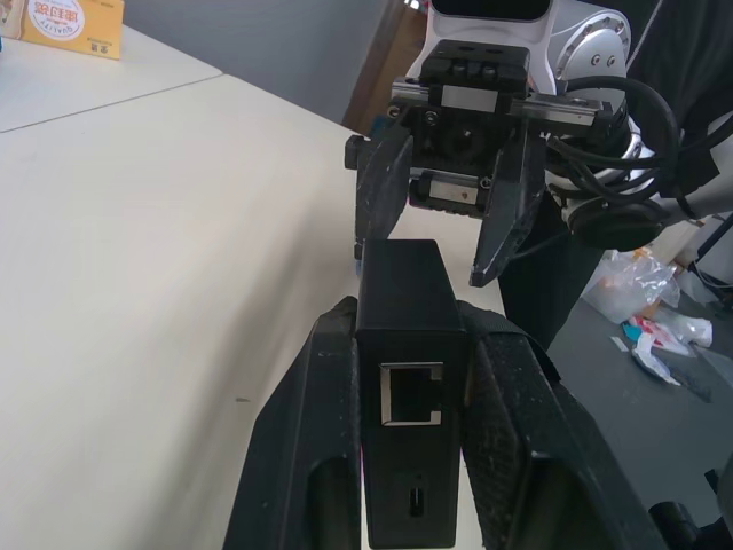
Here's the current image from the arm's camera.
Let me know the depth of the spot at pixel 440,474.
(a) 0.039 m
(b) 0.018 m
(c) 0.008 m
(d) 0.083 m
=> (d) 0.083 m
If you measured from the camera, how much farther would the spot at pixel 489,230 be than the spot at pixel 436,288?
(a) 0.093 m
(b) 0.043 m
(c) 0.020 m
=> (b) 0.043 m
Quick one: depth of the spot at pixel 272,328?
(a) 0.052 m
(b) 0.114 m
(c) 0.550 m
(d) 0.251 m
=> (d) 0.251 m
Using depth, how far is the spot at pixel 489,230 from the spot at pixel 272,328?
(a) 0.154 m
(b) 0.292 m
=> (a) 0.154 m
Is the spot at pixel 201,437 at a shallower depth than the spot at pixel 498,189?
(a) Yes
(b) No
=> (b) No
What distance is the spot at pixel 450,196 from the camera at?
(a) 0.182 m
(b) 0.017 m
(c) 0.038 m
(d) 0.083 m
=> (a) 0.182 m
